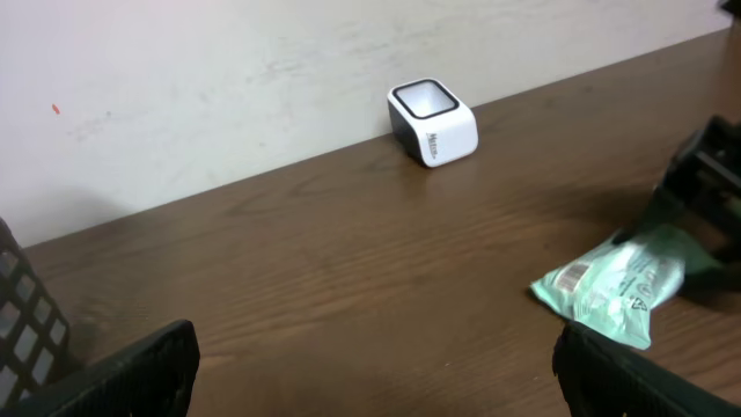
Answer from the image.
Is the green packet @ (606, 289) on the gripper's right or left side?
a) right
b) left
a)
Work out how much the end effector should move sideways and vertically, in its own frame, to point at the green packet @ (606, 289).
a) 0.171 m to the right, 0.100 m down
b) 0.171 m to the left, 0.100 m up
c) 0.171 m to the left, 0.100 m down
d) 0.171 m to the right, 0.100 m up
a)
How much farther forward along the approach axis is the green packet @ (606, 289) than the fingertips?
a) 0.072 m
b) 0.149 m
b)
